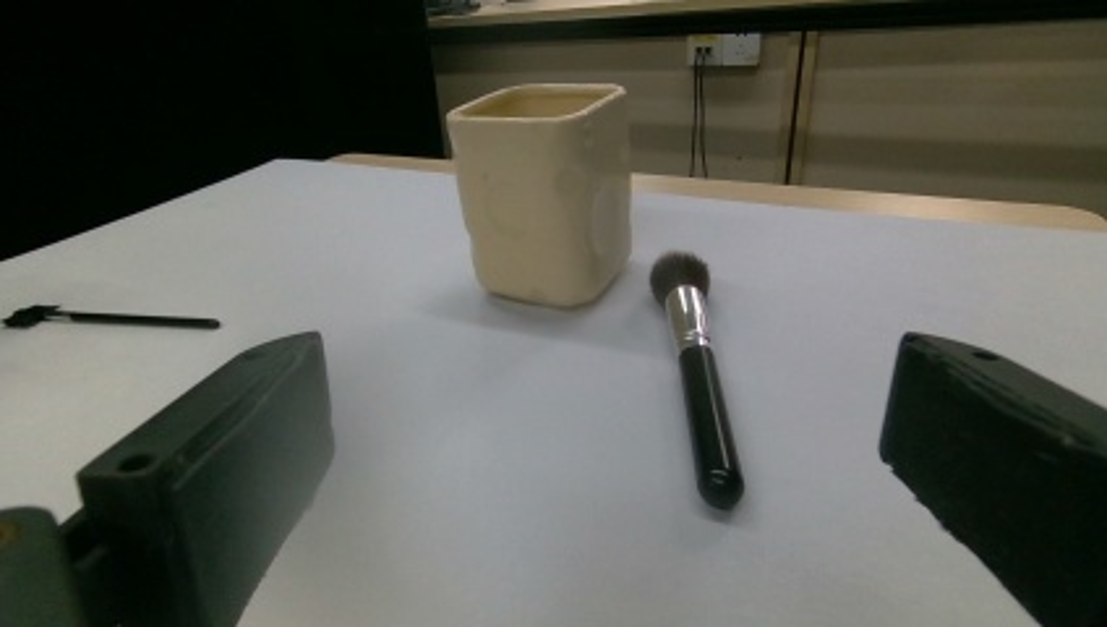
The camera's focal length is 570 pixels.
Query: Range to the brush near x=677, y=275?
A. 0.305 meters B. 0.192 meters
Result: A
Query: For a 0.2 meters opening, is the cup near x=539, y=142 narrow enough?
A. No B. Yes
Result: B
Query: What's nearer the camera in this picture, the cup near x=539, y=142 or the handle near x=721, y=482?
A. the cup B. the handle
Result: B
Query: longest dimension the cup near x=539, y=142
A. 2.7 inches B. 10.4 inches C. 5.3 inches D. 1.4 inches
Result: C
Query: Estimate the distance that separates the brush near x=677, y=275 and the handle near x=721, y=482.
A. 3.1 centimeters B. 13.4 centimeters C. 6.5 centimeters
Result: B
